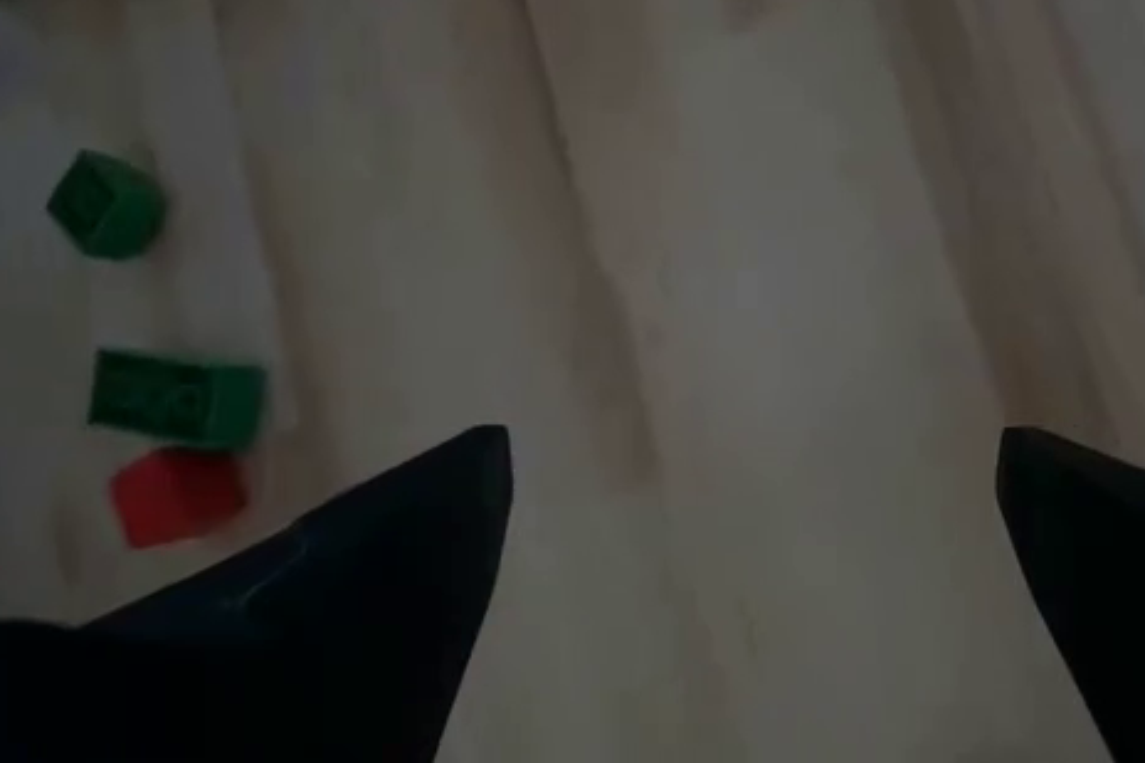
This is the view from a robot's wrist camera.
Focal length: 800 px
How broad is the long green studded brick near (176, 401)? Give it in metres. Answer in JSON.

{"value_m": 0.03}

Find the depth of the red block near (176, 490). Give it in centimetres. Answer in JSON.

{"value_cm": 29}

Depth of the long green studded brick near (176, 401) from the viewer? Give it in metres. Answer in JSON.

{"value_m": 0.30}

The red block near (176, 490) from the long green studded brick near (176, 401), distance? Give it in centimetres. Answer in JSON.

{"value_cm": 3}

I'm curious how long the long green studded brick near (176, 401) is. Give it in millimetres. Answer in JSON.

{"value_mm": 67}

